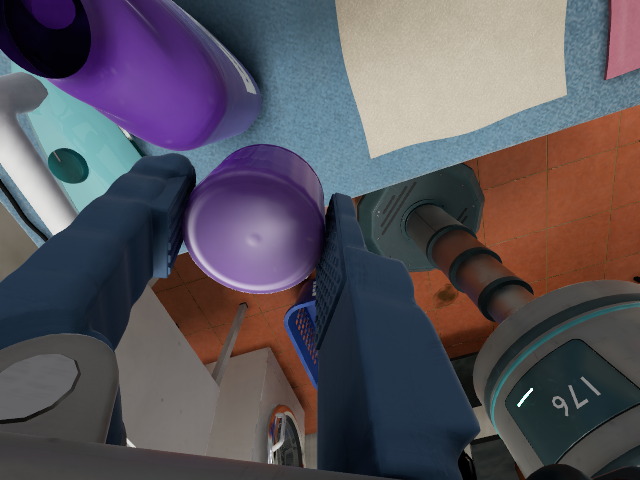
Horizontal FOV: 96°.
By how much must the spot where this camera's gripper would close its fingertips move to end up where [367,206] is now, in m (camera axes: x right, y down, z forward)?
(0.189, -0.124, 1.000)

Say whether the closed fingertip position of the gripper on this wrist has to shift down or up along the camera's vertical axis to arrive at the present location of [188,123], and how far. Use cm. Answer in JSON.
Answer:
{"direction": "up", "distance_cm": 7.5}

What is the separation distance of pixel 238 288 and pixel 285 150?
66 mm

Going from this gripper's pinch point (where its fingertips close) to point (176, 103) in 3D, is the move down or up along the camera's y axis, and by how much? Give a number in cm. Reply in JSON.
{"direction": "up", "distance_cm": 8.4}

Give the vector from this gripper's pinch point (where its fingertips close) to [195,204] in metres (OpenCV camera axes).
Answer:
(-0.047, -0.003, -0.040)

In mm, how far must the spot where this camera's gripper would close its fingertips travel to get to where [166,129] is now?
146

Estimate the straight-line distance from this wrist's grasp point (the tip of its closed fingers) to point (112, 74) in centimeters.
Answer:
15.6

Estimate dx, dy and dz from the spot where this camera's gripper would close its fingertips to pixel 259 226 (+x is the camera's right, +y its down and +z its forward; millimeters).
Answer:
(-24, 5, -35)

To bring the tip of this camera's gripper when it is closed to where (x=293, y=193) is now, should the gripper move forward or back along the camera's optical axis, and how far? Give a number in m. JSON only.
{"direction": "back", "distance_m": 0.041}

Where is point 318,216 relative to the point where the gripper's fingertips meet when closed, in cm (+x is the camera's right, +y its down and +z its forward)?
(-0.2, 0.1, -3.6)

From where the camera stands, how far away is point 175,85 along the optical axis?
190mm

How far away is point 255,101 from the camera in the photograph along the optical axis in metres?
0.337

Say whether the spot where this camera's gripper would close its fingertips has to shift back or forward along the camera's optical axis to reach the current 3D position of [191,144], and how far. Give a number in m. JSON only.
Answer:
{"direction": "forward", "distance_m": 0.082}

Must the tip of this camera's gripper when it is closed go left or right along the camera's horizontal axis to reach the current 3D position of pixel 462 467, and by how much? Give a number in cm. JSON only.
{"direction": "right", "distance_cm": 2.4}

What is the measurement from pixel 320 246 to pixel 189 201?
0.169ft

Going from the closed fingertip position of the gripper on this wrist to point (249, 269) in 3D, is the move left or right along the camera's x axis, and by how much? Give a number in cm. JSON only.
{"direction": "left", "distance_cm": 3.1}

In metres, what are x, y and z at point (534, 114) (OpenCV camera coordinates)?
(0.306, -0.179, 0.408)

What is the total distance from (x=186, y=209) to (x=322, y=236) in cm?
5.2

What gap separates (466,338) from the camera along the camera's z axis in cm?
167.8

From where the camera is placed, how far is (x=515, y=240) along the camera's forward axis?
1.425 meters
